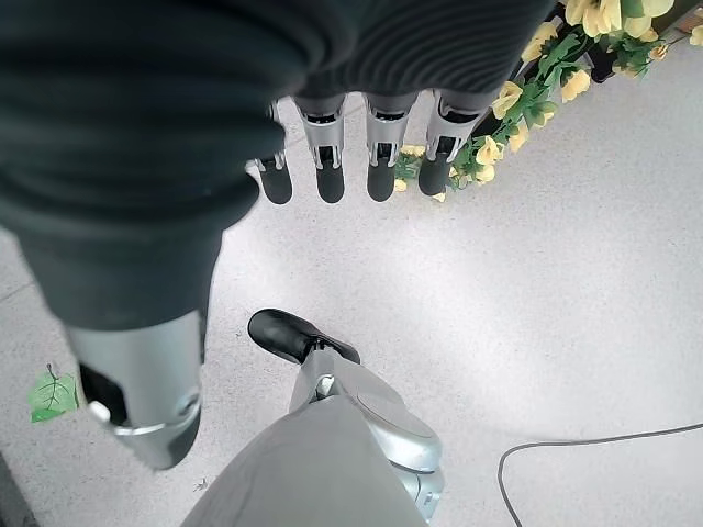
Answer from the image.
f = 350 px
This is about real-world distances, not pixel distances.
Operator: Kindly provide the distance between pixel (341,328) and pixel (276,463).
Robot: The 3D distance between pixel (341,328) and pixel (276,463) comes to 420 millimetres.
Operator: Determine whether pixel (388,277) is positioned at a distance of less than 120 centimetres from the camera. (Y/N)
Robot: Y.
